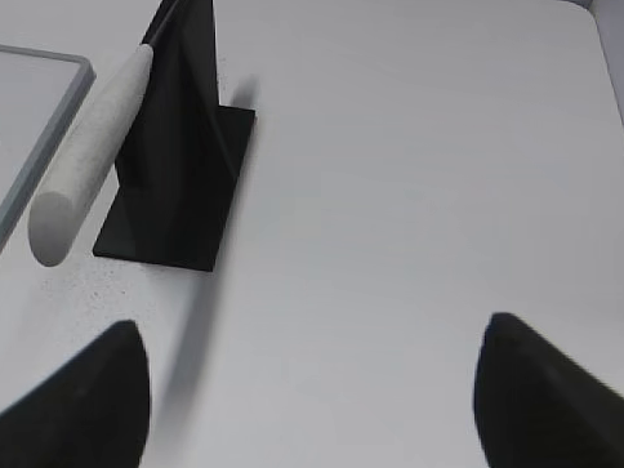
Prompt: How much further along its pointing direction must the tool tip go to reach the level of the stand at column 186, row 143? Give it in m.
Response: That'd be 0.296 m.

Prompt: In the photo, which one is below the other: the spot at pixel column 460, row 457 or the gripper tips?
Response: In the photo, the spot at pixel column 460, row 457 is below the gripper tips.

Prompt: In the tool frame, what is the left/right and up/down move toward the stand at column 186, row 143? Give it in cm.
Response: The gripper should go 7.9 cm left and 4.1 cm down.

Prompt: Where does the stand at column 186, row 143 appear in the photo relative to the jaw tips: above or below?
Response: The stand at column 186, row 143 appears above the jaw tips in the photo.

